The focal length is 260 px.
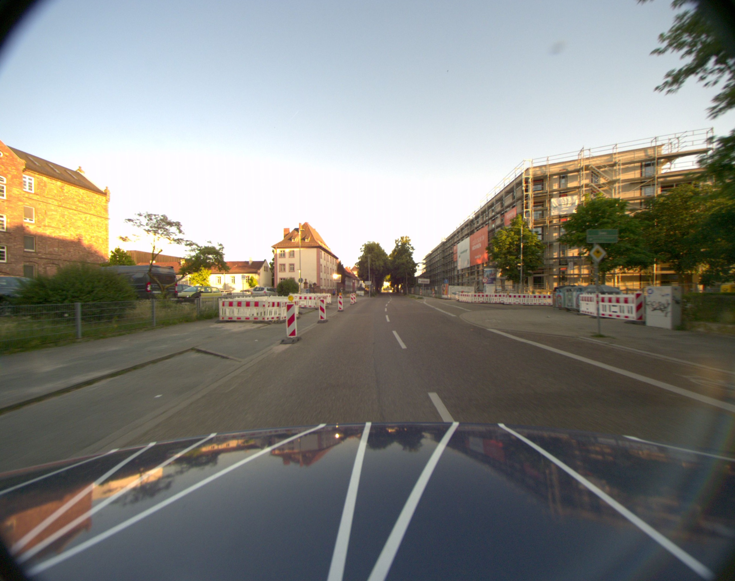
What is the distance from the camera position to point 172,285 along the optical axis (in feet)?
53.7

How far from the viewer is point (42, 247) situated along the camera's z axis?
34.7 meters

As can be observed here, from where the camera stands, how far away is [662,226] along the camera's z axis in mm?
23022

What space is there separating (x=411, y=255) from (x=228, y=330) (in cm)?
6926

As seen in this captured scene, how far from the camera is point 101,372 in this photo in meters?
5.21

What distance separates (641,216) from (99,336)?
3997 cm

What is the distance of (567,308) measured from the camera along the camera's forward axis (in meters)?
16.3

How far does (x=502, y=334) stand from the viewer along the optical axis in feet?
29.4

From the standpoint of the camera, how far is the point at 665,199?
22811 mm

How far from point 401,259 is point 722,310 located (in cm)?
5876

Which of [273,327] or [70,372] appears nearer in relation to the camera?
[70,372]

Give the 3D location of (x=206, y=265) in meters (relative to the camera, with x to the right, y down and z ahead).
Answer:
(-8.71, -1.46, 13.86)

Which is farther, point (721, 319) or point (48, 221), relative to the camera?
point (48, 221)

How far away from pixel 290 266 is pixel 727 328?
201 feet

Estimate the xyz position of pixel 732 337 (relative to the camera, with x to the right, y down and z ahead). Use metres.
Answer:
(10.39, 1.25, 7.37)

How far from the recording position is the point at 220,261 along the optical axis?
43.9 feet

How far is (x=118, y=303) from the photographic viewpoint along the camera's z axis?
9452 millimetres

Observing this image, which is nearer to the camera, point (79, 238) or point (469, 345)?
point (469, 345)

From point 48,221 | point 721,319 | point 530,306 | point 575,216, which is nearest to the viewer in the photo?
point 721,319

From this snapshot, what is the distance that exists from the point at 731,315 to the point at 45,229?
62.0 meters

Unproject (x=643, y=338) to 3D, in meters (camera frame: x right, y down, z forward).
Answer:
(8.57, 1.40, 8.06)

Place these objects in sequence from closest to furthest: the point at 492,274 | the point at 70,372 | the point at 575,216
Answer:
1. the point at 70,372
2. the point at 575,216
3. the point at 492,274

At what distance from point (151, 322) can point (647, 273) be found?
42987mm
